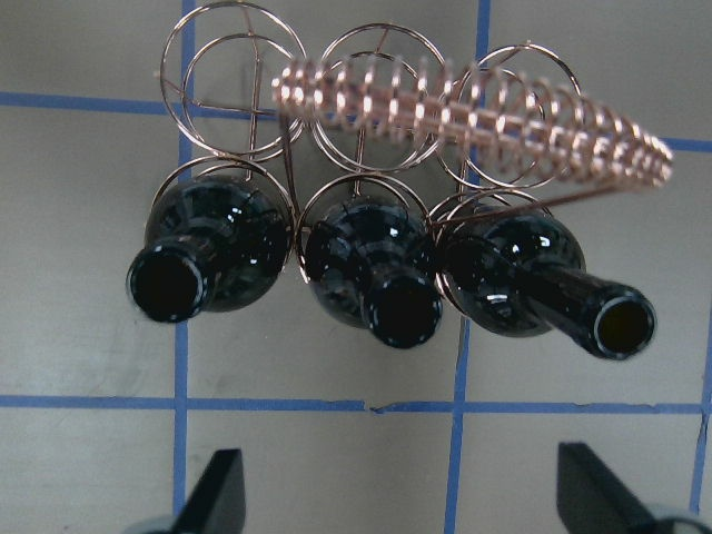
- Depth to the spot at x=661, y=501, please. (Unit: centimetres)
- 48.3cm
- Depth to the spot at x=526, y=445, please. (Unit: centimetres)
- 46.3cm
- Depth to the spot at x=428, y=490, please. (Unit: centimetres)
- 45.8cm
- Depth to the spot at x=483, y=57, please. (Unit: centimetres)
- 42.2cm
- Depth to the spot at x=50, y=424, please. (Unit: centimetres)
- 41.9cm
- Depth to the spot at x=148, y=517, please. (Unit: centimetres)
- 43.5cm
